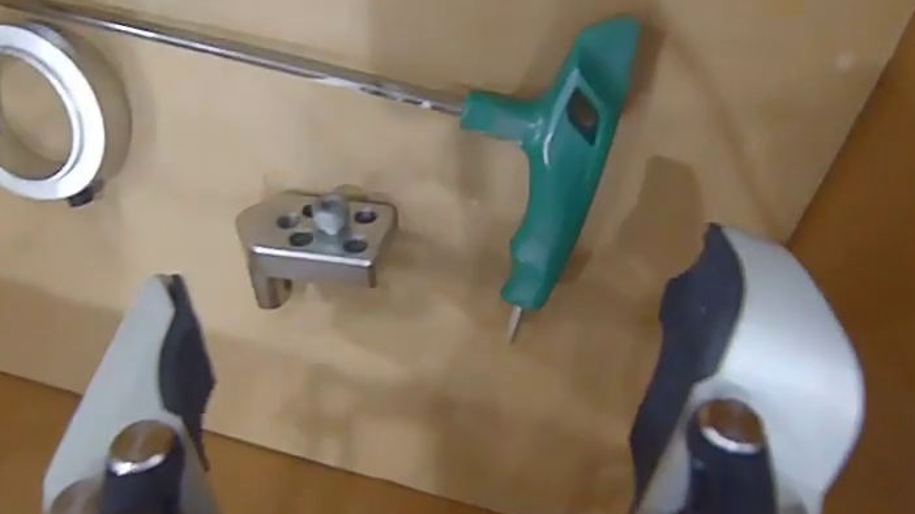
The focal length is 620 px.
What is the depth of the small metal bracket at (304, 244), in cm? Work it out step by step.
True size ≈ 4.1 cm
Endpoints: (246, 257), (396, 224)
Size in the image = √((396 - 246)² + (257 - 224)²) = 154 px
Distance from the camera = focal length × true size / size in the image = 620 × 4.1 / 154 = 16.5 cm
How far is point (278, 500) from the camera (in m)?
0.213
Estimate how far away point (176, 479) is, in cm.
8.0
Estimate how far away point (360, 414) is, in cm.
21.9
